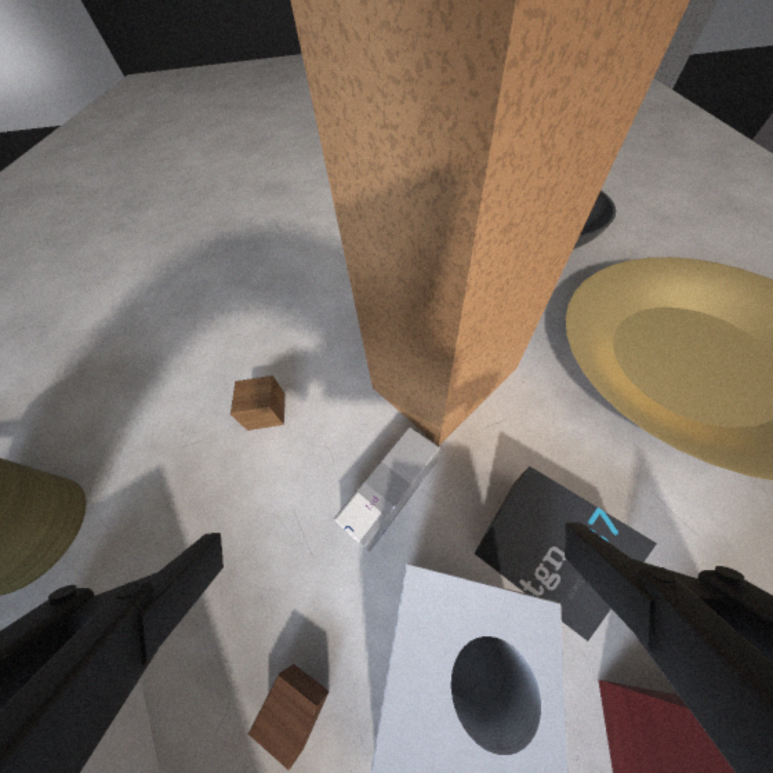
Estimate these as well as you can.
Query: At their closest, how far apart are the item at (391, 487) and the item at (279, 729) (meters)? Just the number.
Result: 0.06
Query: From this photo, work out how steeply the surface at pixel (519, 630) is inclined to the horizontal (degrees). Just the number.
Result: 0
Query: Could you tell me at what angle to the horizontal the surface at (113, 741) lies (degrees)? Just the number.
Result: 90
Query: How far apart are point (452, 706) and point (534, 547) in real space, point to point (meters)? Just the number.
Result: 0.10
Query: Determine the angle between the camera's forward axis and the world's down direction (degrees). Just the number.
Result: 33
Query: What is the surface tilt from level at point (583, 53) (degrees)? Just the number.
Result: 90
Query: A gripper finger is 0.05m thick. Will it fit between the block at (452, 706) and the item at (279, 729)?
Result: no
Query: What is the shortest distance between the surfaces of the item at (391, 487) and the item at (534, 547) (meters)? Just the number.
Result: 0.05
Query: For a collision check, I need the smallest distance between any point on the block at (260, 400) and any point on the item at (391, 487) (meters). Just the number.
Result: 0.09
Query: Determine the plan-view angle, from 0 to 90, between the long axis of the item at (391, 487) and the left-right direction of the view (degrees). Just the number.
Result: 51
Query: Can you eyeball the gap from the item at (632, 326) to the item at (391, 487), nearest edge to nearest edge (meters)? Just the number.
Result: 0.12
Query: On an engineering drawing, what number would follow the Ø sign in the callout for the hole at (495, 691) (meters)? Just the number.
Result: 0.03
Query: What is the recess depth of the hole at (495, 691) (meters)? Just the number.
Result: 0.05
